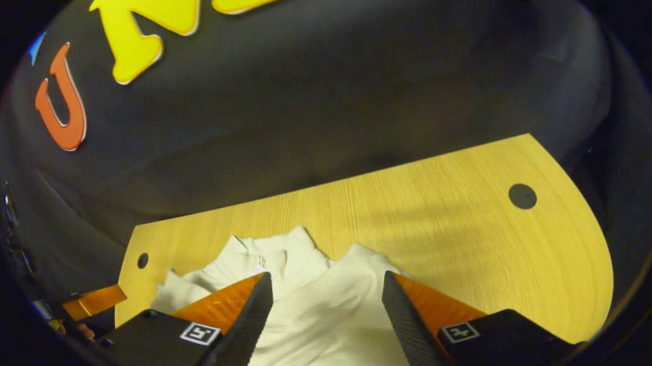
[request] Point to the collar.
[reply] (282, 252)
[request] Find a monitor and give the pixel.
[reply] Not found
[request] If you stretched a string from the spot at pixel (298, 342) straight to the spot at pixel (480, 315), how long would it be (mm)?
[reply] 263
